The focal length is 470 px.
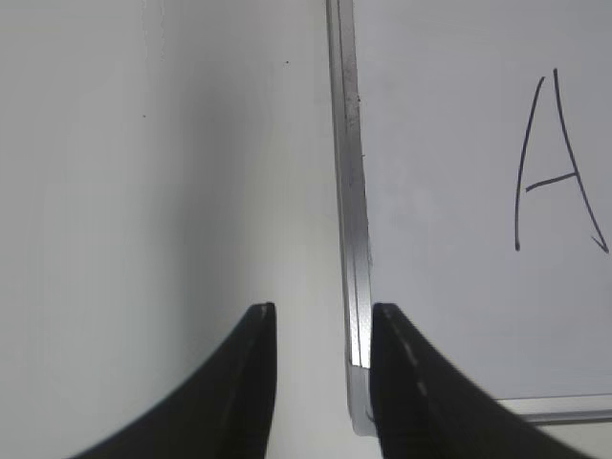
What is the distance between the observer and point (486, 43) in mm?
342

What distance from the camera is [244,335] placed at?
9.9cm

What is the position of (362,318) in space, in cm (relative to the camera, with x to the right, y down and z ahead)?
(3.9, 7.2, 32.4)

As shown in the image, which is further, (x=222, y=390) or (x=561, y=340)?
(x=561, y=340)

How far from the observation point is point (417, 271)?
0.328 metres

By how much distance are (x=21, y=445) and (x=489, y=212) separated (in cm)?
35.8

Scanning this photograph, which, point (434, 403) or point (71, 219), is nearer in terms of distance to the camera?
point (434, 403)

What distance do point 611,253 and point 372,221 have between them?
0.165 meters

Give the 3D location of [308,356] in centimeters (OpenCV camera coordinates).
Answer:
(0.2, 9.8, 32.5)

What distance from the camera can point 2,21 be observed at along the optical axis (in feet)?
1.147

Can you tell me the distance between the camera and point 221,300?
1.079ft

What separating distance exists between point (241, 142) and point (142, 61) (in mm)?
94

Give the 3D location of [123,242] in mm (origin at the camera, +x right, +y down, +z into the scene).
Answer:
(-128, 20, 333)

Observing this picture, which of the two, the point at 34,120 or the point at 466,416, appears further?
the point at 34,120

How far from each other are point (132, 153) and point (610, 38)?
353 millimetres

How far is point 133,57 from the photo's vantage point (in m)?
0.346

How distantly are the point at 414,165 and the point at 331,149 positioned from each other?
0.197ft

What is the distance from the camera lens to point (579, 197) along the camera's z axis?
1.086 ft

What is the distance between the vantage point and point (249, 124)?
1.115ft

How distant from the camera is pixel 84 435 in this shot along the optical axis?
1.055 feet

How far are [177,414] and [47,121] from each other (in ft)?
1.086
